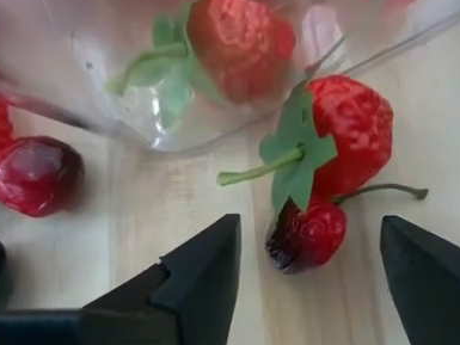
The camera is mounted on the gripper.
Is the tupperware lost if only the right half of the frame is kept?
Yes
In the unaltered camera image, is the tupperware to the left or right of the gripper?
Left
